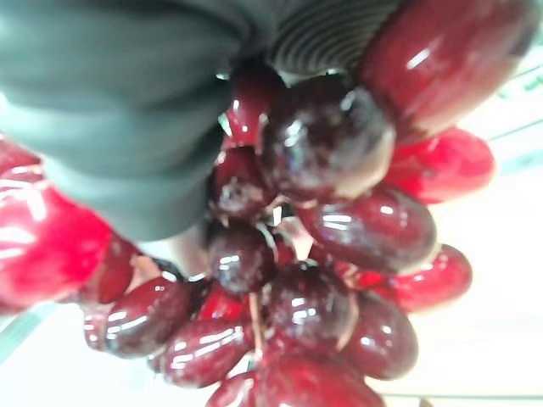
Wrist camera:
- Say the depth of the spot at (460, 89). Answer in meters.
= 0.049
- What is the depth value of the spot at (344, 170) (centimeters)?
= 5.5
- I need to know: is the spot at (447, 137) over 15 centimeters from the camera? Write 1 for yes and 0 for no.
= 0
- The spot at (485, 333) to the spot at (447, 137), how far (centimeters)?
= 35.0
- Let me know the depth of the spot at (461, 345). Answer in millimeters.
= 314
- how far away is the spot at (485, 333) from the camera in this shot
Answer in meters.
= 0.307
